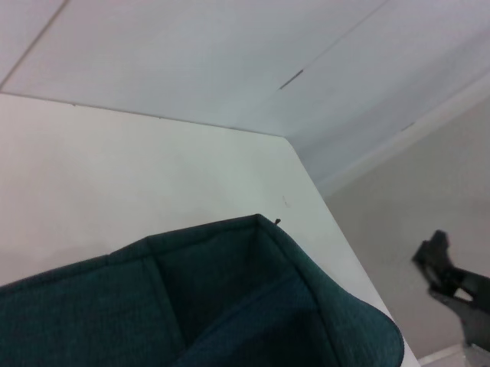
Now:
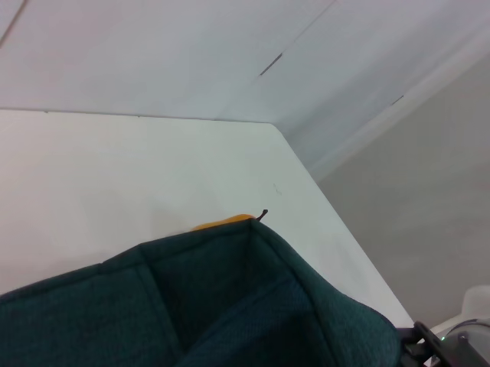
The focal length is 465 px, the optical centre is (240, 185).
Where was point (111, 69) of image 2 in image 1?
[140, 70]
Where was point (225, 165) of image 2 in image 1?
[237, 173]
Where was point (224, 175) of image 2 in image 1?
[236, 183]
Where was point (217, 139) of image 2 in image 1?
[231, 147]
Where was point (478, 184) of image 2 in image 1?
[482, 216]
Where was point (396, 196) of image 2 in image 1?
[400, 221]
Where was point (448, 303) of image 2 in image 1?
[442, 333]
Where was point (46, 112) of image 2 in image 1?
[73, 105]
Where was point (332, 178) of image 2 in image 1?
[337, 197]
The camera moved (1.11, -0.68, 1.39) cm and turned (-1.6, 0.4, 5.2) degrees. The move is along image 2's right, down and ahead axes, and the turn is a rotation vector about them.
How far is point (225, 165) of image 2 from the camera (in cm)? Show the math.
Match in image 1: (237, 173)
Lens distortion: small
Corrected for the turn = (237, 173) rotated by (1.6, -0.4, -5.2) degrees = (232, 160)
Parallax in x = 232 - 225 = 7 px, too small to triangulate
Depth by eye ≈ 68.3 cm
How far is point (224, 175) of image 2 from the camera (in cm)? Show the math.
Match in image 1: (236, 183)
Lens distortion: small
Corrected for the turn = (236, 183) rotated by (1.6, -0.4, -5.2) degrees = (232, 171)
Parallax in x = 232 - 224 = 8 px, too small to triangulate
Depth by eye ≈ 66.5 cm
